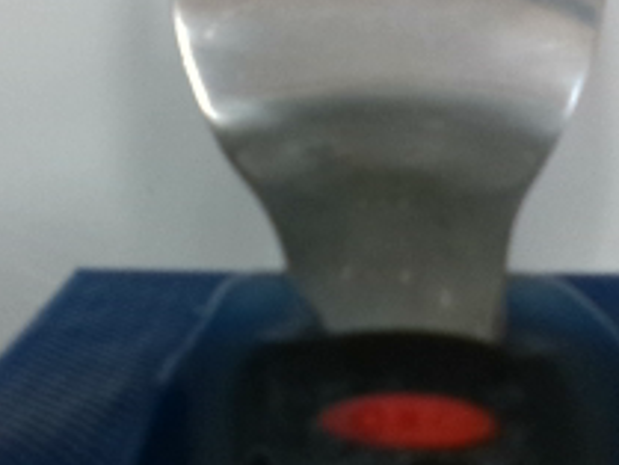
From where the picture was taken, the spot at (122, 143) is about 14 centimetres away.
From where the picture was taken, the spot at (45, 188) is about 14 centimetres away.
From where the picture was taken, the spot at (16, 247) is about 14 centimetres away.
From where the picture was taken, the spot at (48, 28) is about 15 centimetres away.
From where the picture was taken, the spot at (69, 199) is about 14 centimetres away.
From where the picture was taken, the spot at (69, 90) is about 15 centimetres away.
